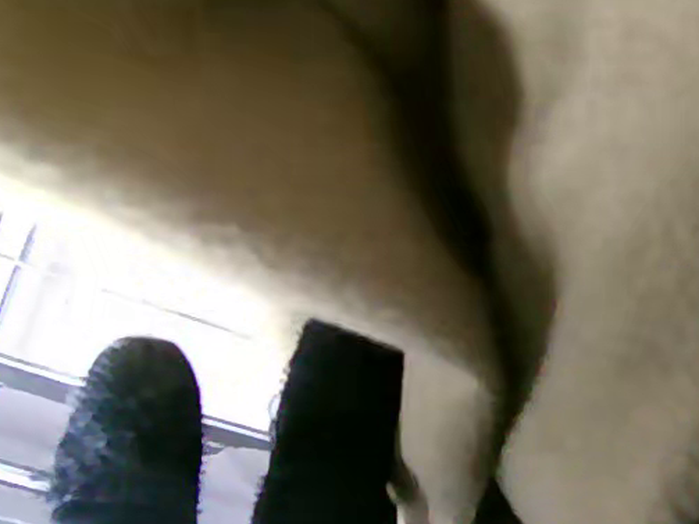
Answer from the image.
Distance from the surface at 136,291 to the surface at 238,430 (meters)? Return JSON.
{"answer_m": 0.066}
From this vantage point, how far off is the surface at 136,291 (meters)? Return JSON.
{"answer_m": 0.305}
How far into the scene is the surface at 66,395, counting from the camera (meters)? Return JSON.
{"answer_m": 0.302}
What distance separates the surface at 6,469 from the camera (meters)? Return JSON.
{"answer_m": 0.298}
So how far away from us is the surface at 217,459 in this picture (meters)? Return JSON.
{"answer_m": 0.304}
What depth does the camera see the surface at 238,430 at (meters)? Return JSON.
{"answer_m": 0.299}
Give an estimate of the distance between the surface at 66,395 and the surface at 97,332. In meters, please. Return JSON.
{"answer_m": 0.027}
